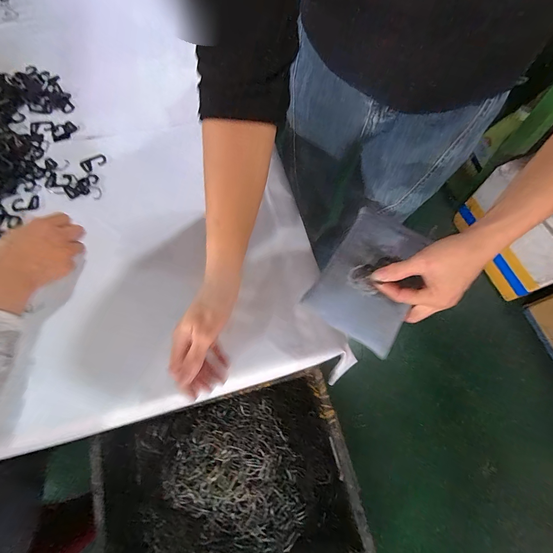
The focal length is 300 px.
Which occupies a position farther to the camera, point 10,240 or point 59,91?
point 59,91

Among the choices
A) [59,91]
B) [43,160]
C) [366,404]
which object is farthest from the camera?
[366,404]

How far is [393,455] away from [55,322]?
117.5 cm

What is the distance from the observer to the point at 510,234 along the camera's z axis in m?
0.291

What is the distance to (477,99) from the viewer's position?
1.240 ft

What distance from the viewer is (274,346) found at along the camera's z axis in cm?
40.8

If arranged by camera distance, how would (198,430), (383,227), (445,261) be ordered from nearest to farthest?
(445,261), (383,227), (198,430)

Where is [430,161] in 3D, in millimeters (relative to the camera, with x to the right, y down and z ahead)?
(229, -171, 452)

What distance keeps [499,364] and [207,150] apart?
3.983ft

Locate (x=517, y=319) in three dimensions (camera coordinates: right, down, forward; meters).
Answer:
(0.845, 0.150, 1.066)

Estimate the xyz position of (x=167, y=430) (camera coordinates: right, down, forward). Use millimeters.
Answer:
(-182, 258, 504)

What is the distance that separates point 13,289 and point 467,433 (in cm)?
128.8

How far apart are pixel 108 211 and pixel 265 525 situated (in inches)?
20.99

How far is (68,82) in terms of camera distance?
61.8cm

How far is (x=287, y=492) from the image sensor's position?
451 mm

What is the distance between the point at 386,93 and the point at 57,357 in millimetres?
558

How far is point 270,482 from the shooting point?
1.423ft

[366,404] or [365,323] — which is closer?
[365,323]

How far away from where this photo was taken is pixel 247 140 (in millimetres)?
316

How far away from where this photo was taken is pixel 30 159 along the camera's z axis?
20.74 inches

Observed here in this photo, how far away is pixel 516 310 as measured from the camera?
42.35 inches

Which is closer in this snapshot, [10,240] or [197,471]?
[10,240]

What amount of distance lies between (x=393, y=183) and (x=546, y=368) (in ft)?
3.233
